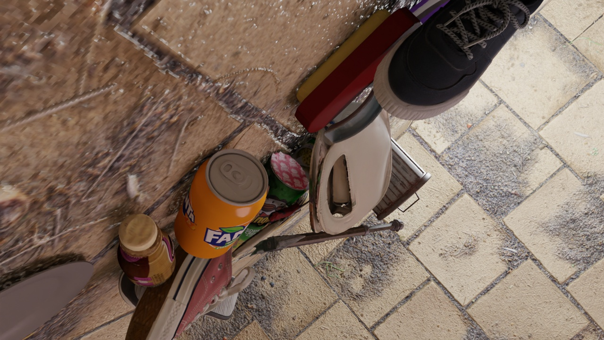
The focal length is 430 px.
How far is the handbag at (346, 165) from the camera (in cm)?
67.5
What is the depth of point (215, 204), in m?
0.458
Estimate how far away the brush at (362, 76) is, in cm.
49.9
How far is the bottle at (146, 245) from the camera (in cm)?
46.1
